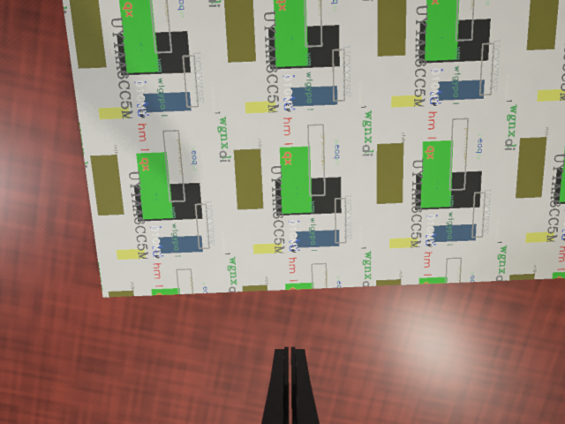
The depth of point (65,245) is 17.6 cm.
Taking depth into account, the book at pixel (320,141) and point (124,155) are 8.7 cm apart.
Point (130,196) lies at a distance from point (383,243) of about 11.7 cm.
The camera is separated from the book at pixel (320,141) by 15.7 cm.
